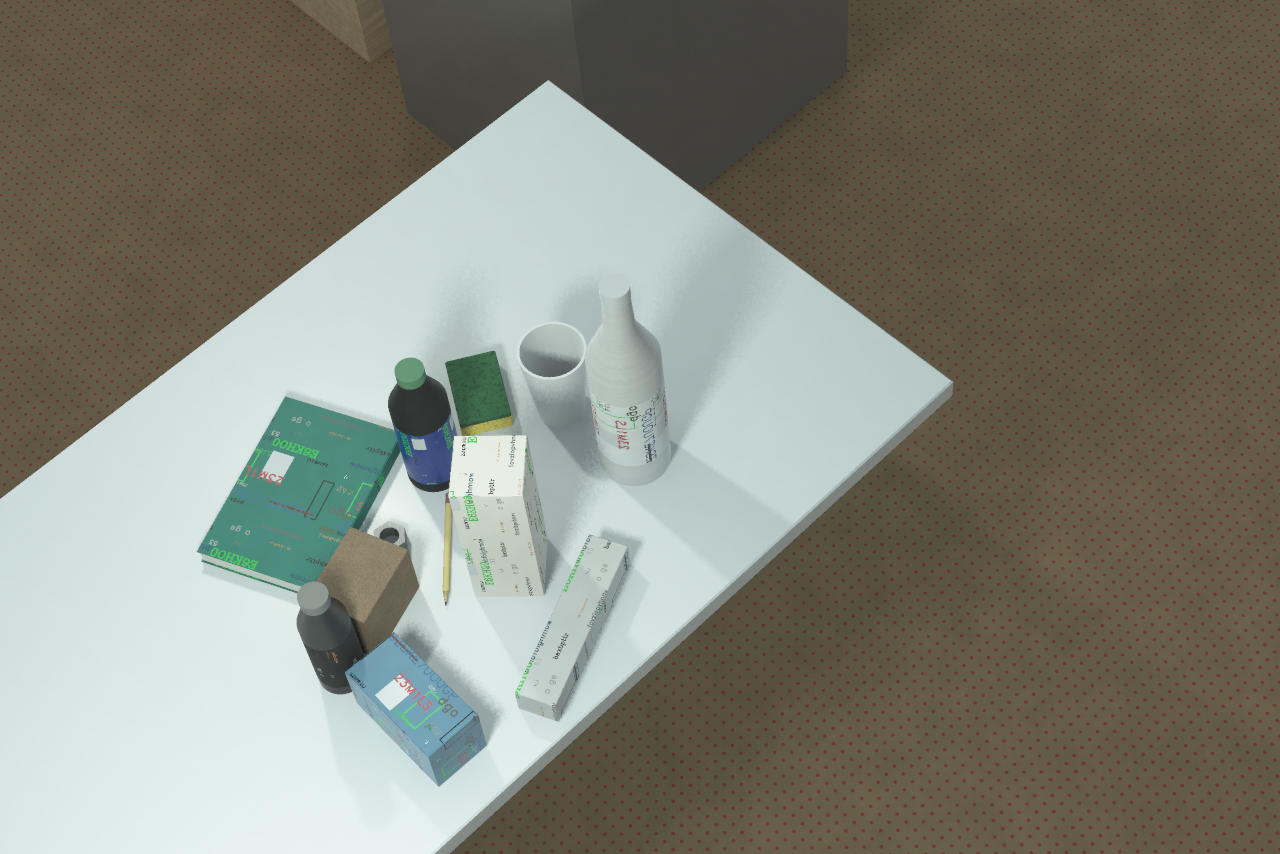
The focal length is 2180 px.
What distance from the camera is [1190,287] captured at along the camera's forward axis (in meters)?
3.384

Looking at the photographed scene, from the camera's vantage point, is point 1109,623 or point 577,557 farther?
point 1109,623

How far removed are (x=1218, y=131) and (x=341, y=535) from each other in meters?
1.898

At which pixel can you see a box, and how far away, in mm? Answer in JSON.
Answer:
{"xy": [416, 709], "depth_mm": 2084}

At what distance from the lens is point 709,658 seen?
3.088 m

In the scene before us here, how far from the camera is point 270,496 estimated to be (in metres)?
2.284

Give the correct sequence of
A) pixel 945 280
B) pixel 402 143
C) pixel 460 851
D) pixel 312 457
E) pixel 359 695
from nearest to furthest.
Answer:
pixel 359 695, pixel 312 457, pixel 460 851, pixel 945 280, pixel 402 143

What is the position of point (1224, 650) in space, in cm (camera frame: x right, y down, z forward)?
(81.7, 31.2, 304.3)

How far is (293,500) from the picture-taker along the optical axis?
2.280 m

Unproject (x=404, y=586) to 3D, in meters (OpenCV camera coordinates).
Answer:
(-0.238, 0.161, 2.197)

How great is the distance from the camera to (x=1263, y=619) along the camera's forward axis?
120.67 inches

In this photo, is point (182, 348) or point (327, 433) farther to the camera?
point (182, 348)

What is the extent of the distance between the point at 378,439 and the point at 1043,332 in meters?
1.386

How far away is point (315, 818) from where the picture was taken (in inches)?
82.86

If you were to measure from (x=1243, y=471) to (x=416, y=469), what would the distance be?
145.7cm

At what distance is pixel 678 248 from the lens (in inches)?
96.63

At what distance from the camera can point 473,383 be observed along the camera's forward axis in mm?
2341

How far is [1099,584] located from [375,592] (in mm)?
1332
